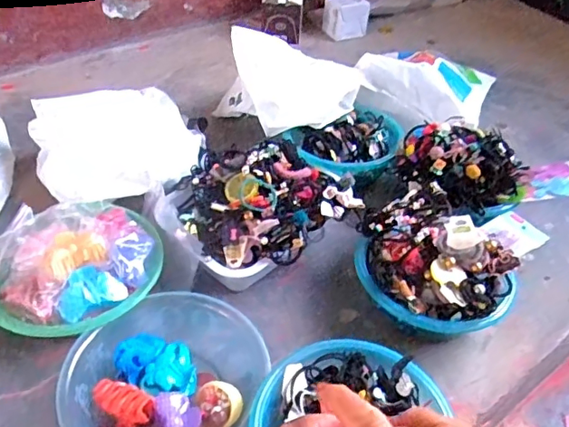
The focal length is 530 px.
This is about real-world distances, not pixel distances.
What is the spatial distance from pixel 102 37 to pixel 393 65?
77.2 cm

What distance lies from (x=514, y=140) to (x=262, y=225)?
783 mm

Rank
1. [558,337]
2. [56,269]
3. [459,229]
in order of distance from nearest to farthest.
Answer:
[56,269]
[459,229]
[558,337]

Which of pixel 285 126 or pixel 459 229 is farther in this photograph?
pixel 285 126

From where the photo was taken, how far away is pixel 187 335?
728 millimetres

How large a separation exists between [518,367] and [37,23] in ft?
4.080

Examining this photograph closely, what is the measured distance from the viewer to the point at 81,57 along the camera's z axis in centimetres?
135.0

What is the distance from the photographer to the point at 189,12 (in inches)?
59.37

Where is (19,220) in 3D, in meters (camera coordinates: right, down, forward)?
(-0.389, 0.010, 0.777)

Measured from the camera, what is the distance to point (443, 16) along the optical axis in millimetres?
1865

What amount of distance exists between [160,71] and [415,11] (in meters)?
0.793

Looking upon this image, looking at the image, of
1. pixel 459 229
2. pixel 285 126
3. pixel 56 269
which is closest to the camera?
pixel 56 269

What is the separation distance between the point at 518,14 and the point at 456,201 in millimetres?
1301

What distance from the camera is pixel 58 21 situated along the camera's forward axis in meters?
1.285

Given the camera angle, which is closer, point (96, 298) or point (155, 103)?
point (96, 298)

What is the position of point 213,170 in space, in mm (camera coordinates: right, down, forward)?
(-110, -66, 816)

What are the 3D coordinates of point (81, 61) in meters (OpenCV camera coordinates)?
(-0.520, -0.388, 1.353)

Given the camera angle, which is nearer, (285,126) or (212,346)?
(212,346)

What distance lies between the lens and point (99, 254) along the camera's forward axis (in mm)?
697

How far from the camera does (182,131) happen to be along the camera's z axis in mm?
1022

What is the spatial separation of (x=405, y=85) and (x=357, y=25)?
0.528m

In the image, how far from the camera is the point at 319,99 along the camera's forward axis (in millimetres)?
1021

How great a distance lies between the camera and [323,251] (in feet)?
2.698
